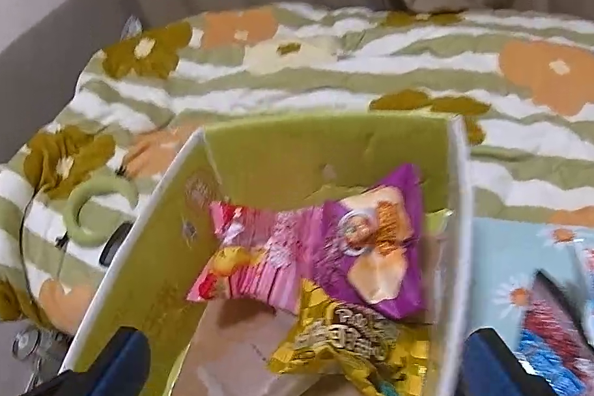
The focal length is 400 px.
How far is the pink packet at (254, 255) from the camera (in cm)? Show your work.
Physical size ≈ 7.9 cm
Edges: (249, 297), (260, 209)
Size in pixels = sqrt((260 - 249)^2 + (297 - 209)^2) = 89 px
Distance = focal length * physical size / size in pixels = 400 * 7.9 / 89 = 35.5 cm
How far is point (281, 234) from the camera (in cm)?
35.2
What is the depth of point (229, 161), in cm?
40.0
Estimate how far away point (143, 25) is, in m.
1.39
